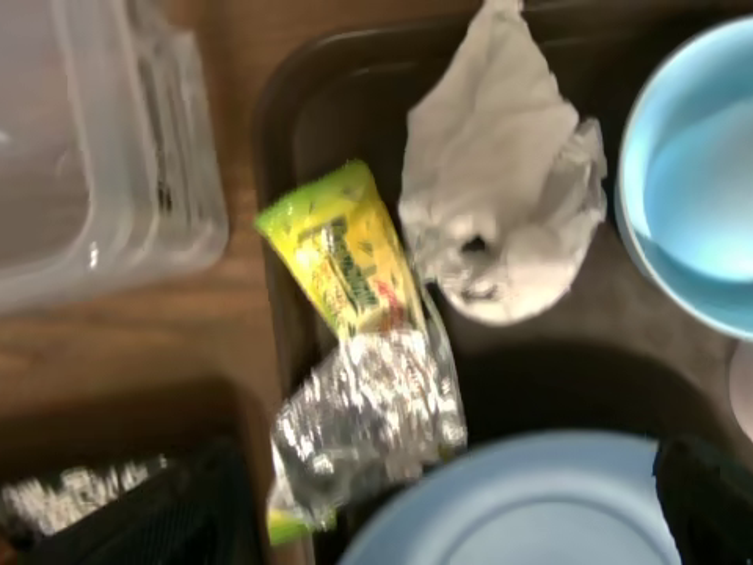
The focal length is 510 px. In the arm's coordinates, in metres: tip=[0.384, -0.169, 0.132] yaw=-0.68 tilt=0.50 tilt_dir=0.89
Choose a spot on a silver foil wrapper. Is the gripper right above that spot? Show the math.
Silver foil wrapper: at (374, 404)
Going straight down, the gripper lands at: (445, 377)
Offset right in the picture ≈ -0.030 m
Offset up in the picture ≈ -0.012 m
Picture right, in the arm's axes = (cos(yaw), sin(yaw)) = (cos(-0.68), sin(-0.68)) = (0.778, -0.629)
Picture up, in the arm's axes = (-sin(yaw), cos(yaw)) = (0.629, 0.778)
Move = offset right × picture right + offset up × picture up = -0.030 × (0.778, -0.629) + (-0.012) × (0.629, 0.778) = (-0.031, 0.010) m
Goal = tip + move = (0.384, -0.169) + (-0.031, 0.010) = (0.353, -0.159) m
Distance to move = √((-0.031)² + 0.010²) = 0.033 m
Lined up (within 0.02 m)? 0.033 ≥ 0.02, so no
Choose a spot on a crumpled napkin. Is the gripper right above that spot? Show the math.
Crumpled napkin: at (501, 187)
Going straight down, the gripper lands at: (445, 377)
Offset right in the picture ≈ 0.022 m
Offset up in the picture ≈ 0.077 m
Picture right, in the arm's axes = (cos(yaw), sin(yaw)) = (cos(-0.68), sin(-0.68)) = (0.778, -0.629)
Picture up, in the arm's axes = (-sin(yaw), cos(yaw)) = (0.629, 0.778)
Move = offset right × picture right + offset up × picture up = 0.022 × (0.778, -0.629) + 0.077 × (0.629, 0.778) = (0.066, 0.046) m
Goal = tip + move = (0.384, -0.169) + (0.066, 0.046) = (0.450, -0.123) m
Distance to move = √(0.066² + 0.046²) = 0.080 m
Lined up (within 0.02 m)? 0.080 ≥ 0.02, so no
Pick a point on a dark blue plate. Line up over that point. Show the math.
Dark blue plate: at (523, 506)
Going straight down, the gripper lands at: (445, 377)
Offset right in the picture ≈ 0.036 m
Offset up in the picture ≈ -0.060 m
Picture right, in the arm's axes = (cos(yaw), sin(yaw)) = (cos(-0.68), sin(-0.68)) = (0.778, -0.629)
Picture up, in the arm's axes = (-sin(yaw), cos(yaw)) = (0.629, 0.778)
Move = offset right × picture right + offset up × picture up = 0.036 × (0.778, -0.629) + (-0.060) × (0.629, 0.778) = (-0.010, -0.069) m
Goal = tip + move = (0.384, -0.169) + (-0.010, -0.069) = (0.374, -0.238) m
Distance to move = √((-0.010)² + (-0.069)²) = 0.070 m
Already lined up (within 0.02 m)? 0.070 ≥ 0.02, so no
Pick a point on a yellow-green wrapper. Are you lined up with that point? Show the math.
Yellow-green wrapper: at (334, 250)
Going straight down, the gripper lands at: (445, 377)
Offset right in the picture ≈ -0.046 m
Offset up in the picture ≈ 0.053 m
Picture right, in the arm's axes = (cos(yaw), sin(yaw)) = (cos(-0.68), sin(-0.68)) = (0.778, -0.629)
Picture up, in the arm's axes = (-sin(yaw), cos(yaw)) = (0.629, 0.778)
Move = offset right × picture right + offset up × picture up = -0.046 × (0.778, -0.629) + 0.053 × (0.629, 0.778) = (-0.002, 0.070) m
Goal = tip + move = (0.384, -0.169) + (-0.002, 0.070) = (0.382, -0.099) m
Distance to move = √((-0.002)² + 0.070²) = 0.070 m
Lined up (within 0.02 m)? 0.070 ≥ 0.02, so no
